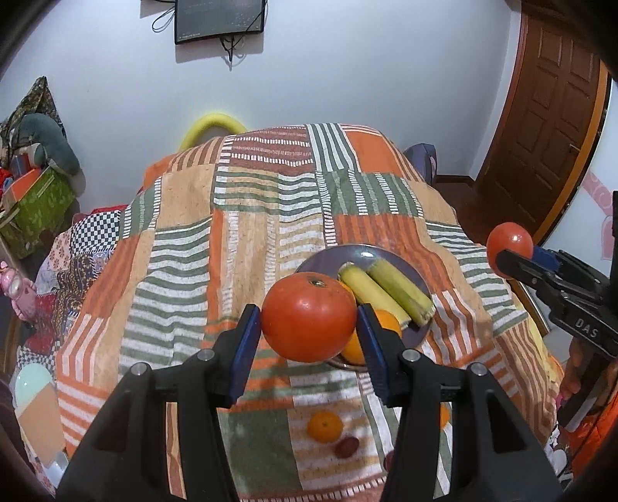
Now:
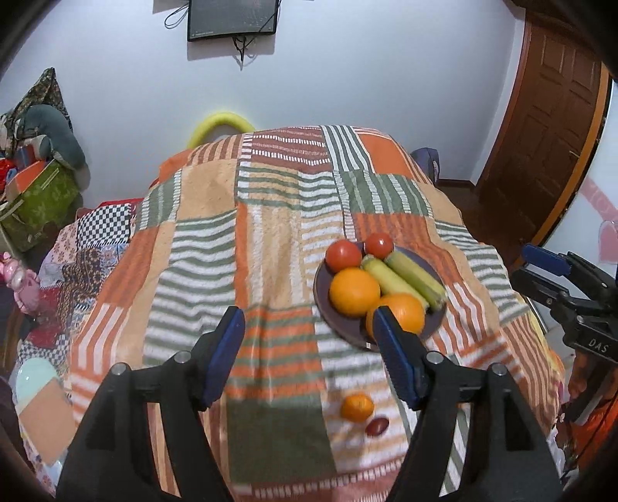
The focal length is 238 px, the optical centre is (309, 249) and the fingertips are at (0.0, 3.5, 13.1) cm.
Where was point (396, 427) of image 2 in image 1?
[367, 448]
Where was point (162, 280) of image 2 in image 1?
[139, 291]
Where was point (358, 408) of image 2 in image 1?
[325, 429]
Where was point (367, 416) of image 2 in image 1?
[334, 438]
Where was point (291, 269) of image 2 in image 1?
[266, 277]
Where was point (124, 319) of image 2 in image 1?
[103, 329]
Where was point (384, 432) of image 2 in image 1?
[354, 453]
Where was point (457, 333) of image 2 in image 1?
[443, 347]
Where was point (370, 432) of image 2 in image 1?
[339, 453]
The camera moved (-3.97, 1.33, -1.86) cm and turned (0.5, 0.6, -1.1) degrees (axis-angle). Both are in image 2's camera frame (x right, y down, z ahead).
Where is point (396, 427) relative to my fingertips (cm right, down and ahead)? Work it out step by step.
Match in image 1: (367, 448)
Lens distortion: too large to triangulate
Depth ≈ 19.2 cm
Right of the camera ≈ 9.5 cm
Down from the camera ≈ 19.4 cm
From the fingertips = (right, down, depth) - fingertips = (9.5, 19.4, 19.2) - (0.0, 3.5, 13.1) = (9.5, 15.9, 6.1) cm
Would closing now pinch that exact spot? no
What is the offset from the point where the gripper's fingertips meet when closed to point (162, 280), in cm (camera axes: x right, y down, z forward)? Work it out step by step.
Match in image 1: (139, 291)
Lens distortion: too large to triangulate
Depth ≈ 28.8 cm
Right of the camera ≈ -20.8 cm
Down from the camera ≈ 4.5 cm
From the fingertips = (right, down, depth) - fingertips = (-20.8, 4.5, 28.8) - (0.0, 3.5, 13.1) = (-20.8, 1.0, 15.7) cm
Would closing now pinch that exact spot? no
